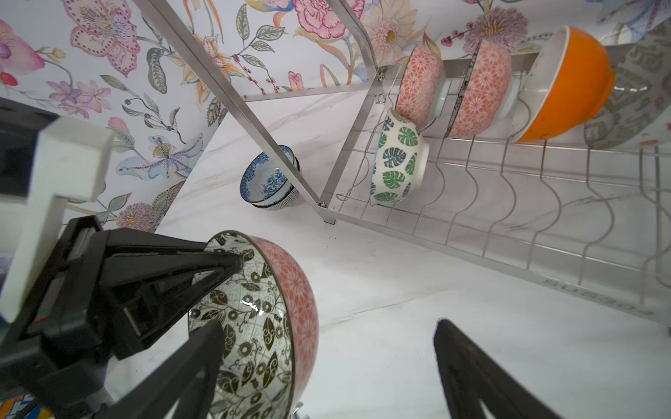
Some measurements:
Query: For a grab at the centre of this view, which way would the grab be too far relative to the orange bowl at pixel [569, 82], left or right?
Result: Left
Query: Is the dish rack at pixel [553, 211] farther from the left or right edge of the photo?
Result: Left
